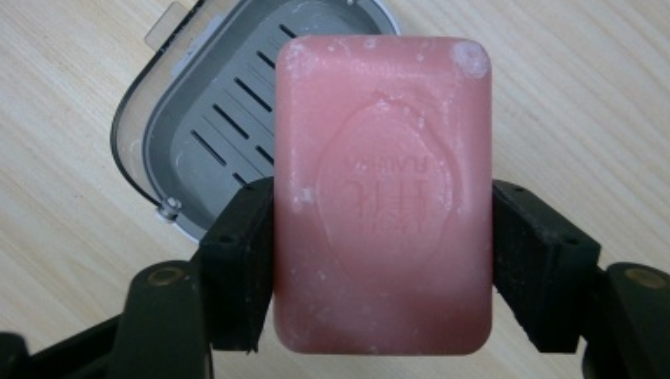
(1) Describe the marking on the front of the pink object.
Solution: It has an oval outline with faint, upside-down lettering pressed into it.
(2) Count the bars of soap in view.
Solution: There is one bar of soap.
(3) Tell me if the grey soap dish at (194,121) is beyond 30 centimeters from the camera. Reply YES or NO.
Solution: NO
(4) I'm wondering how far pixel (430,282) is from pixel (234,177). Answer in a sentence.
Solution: Between pixel (234,177) and pixel (430,282), the distance is 11.7 centimeters.
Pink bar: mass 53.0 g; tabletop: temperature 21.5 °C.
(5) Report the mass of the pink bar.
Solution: 53.0 g
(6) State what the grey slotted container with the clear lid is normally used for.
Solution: Holding and draining soap
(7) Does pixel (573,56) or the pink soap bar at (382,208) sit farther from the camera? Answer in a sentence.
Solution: Out of pixel (573,56) and the pink soap bar at (382,208), the one further from the camera is pixel (573,56).
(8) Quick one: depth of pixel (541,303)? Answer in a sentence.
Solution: The z-distance from the camera to pixel (541,303) is 7.1 centimeters.
